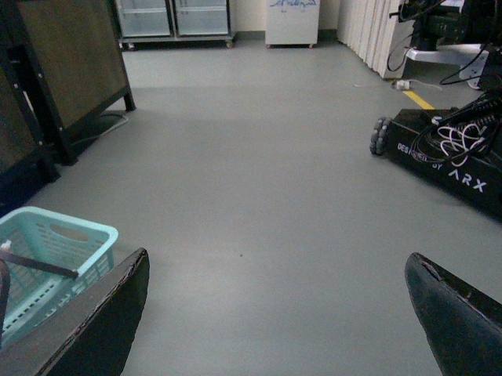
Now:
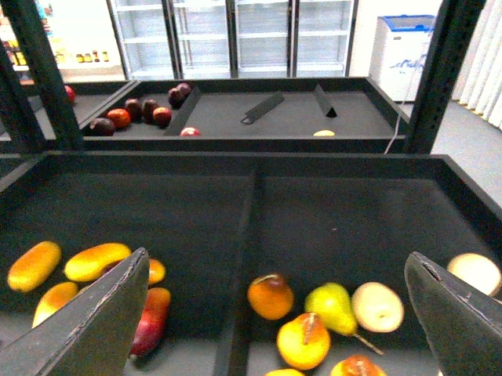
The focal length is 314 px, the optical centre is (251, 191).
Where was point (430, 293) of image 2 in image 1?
on the gripper
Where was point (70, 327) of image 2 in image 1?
on the gripper
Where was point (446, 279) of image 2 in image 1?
on the gripper
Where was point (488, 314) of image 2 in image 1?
on the gripper
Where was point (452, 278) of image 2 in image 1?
on the gripper
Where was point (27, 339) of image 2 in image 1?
on the gripper
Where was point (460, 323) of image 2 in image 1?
on the gripper
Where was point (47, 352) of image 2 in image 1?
on the gripper
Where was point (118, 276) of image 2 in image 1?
on the gripper
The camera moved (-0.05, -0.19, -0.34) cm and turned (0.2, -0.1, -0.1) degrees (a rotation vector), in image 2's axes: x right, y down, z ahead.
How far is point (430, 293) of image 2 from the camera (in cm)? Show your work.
Same point in image 1: it moves with the camera, so can't triangulate
Depth by eye ≈ 8.8 cm
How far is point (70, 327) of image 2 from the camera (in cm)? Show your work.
Same point in image 1: it moves with the camera, so can't triangulate
Depth by eye ≈ 6.6 cm
